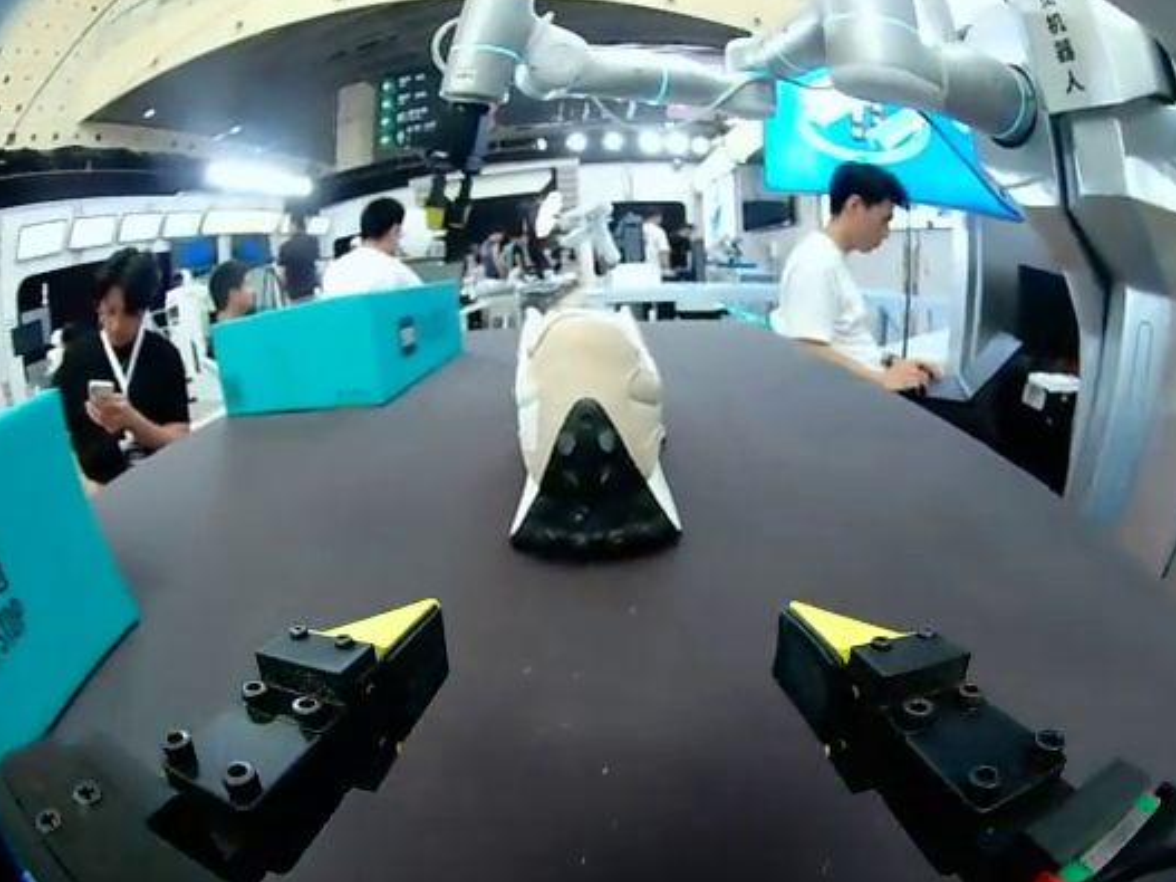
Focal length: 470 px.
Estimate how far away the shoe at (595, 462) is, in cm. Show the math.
True size ≈ 12.6 cm
Edges: (595, 311), (595, 559)
Size in the image = 559 - 311 = 248 px
Depth = focal length * true size / size in the image = 470 * 12.6 / 248 = 23.9 cm
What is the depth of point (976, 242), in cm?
129.1
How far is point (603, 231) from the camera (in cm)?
342.6
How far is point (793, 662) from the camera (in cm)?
9.6
